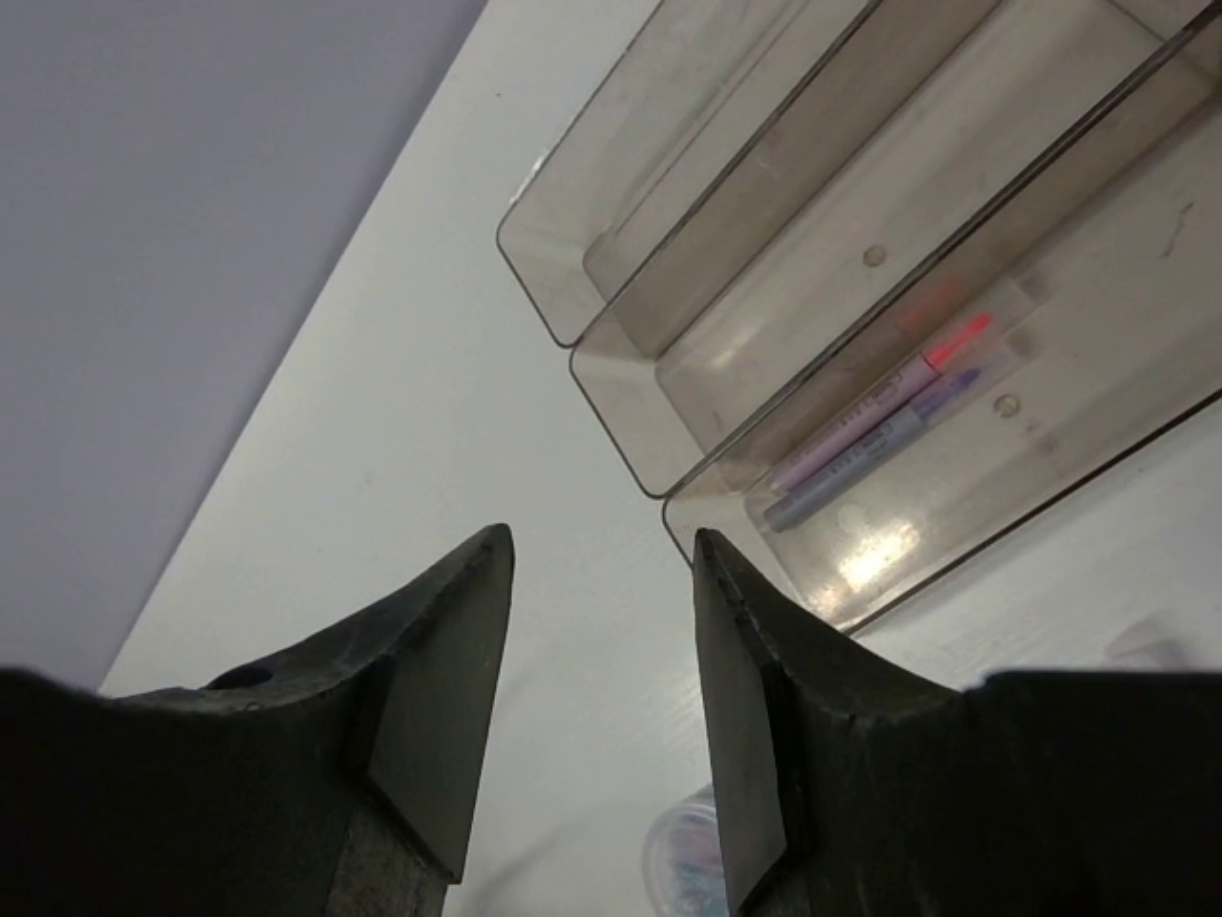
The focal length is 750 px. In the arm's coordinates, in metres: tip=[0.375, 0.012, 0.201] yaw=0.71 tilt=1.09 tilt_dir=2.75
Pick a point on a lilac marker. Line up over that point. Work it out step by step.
Lilac marker: at (923, 371)
Where the gripper would land: (927, 515)
Offset right in the picture ≈ 0.003 m
Offset up in the picture ≈ 0.053 m
Picture right, in the arm's axes = (cos(yaw), sin(yaw)) = (cos(0.71), sin(0.71)) = (0.758, 0.652)
Picture up, in the arm's axes = (-sin(yaw), cos(yaw)) = (-0.652, 0.758)
Move = offset right × picture right + offset up × picture up = 0.003 × (0.758, 0.652) + 0.053 × (-0.652, 0.758) = (-0.032, 0.042) m
New position = tip + move = (0.375, 0.012) + (-0.032, 0.042) = (0.343, 0.054) m
Distance to move = √((-0.032)² + 0.042²) = 0.053 m
Lined up to begin with (within 0.02 m)? 0.053 ≥ 0.02, so no
